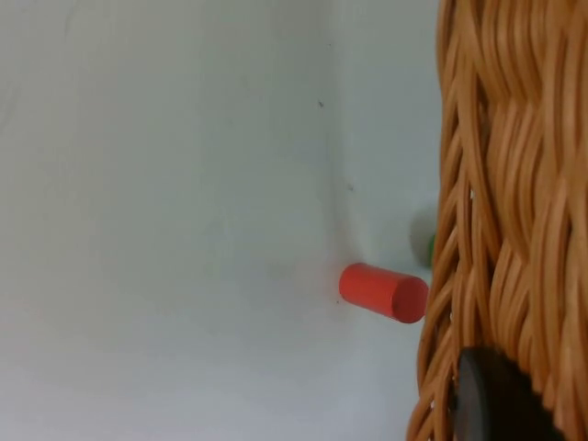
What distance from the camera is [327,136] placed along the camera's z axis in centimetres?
38.2

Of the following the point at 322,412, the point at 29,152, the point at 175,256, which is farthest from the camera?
the point at 322,412

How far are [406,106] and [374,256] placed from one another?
0.112 metres

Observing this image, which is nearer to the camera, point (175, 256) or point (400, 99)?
point (175, 256)

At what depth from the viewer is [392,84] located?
1.324 ft

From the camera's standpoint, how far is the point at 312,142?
0.377 metres

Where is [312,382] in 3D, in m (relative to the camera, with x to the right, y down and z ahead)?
(0.010, 0.104, 0.387)

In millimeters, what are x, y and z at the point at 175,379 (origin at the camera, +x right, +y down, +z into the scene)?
(-74, 91, 344)

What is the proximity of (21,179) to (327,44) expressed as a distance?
20.8cm

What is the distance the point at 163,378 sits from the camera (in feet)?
1.115

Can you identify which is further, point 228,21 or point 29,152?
point 228,21

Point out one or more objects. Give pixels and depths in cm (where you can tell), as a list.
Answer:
- cylinder (383, 292): 34.8 cm
- woven wall (486, 185)

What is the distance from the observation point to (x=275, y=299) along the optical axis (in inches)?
14.60

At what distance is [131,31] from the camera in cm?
32.1

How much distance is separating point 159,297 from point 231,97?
5.11 inches

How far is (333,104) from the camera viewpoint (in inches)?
15.06

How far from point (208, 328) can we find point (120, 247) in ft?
0.241

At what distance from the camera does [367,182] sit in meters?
0.398
